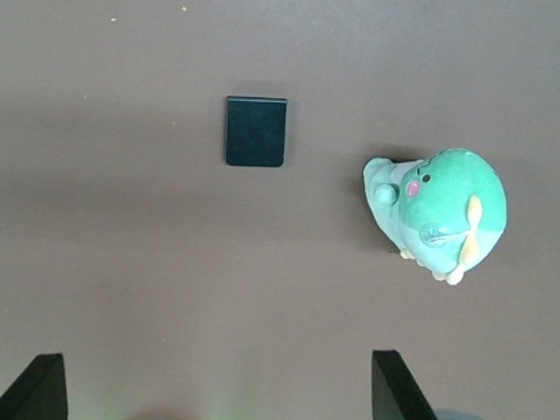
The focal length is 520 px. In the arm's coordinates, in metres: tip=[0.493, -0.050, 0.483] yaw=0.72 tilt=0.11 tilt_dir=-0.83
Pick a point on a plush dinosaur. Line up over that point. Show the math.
Plush dinosaur: at (442, 209)
Spot straight below the gripper: (239, 134)
Gap right in the image ≈ 0.191 m
Gap up in the image ≈ -0.049 m
Image right, in the arm's axes = (cos(yaw), sin(yaw)) = (cos(0.72), sin(0.72)) = (0.752, 0.659)
Image up, in the arm's axes = (-sin(yaw), cos(yaw)) = (-0.659, 0.752)
Move = gap right * image right + gap up * image up = 0.191 * (0.752, 0.659) + (-0.049) * (-0.659, 0.752) = (0.176, 0.089) m
New position = tip + move = (0.493, -0.050) + (0.176, 0.089) = (0.669, 0.039) m
Distance to move = sqrt(0.176^2 + 0.089^2) = 0.197 m
Lined up to begin with (within 0.02 m)? 0.197 >= 0.02, so no
